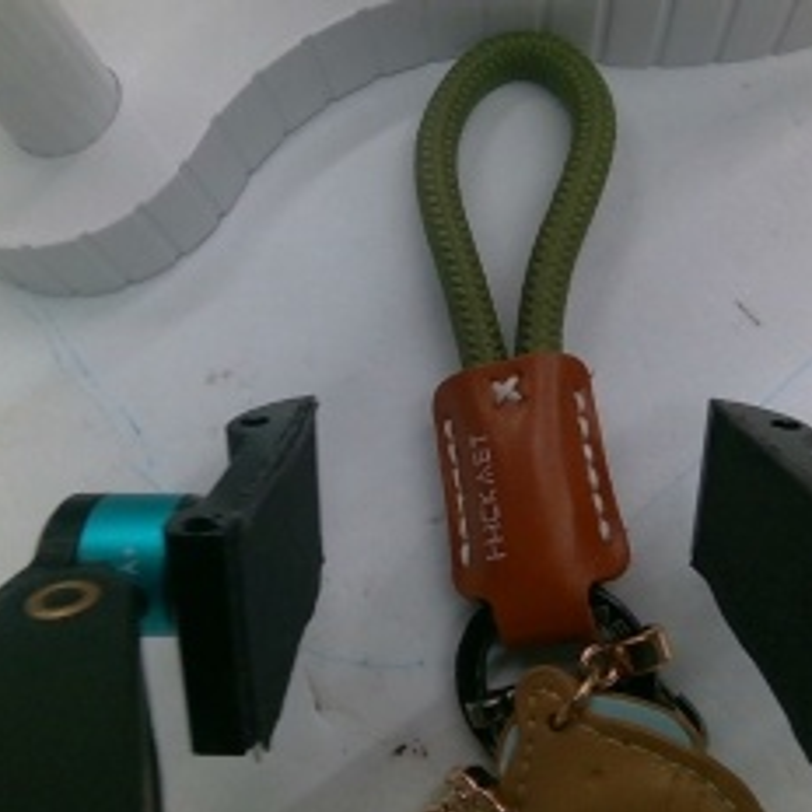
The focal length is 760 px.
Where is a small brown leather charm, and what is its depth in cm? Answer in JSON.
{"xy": [537, 540], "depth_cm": 10.2}
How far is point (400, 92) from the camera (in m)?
0.14
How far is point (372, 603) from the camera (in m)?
0.12
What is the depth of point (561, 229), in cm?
12.0
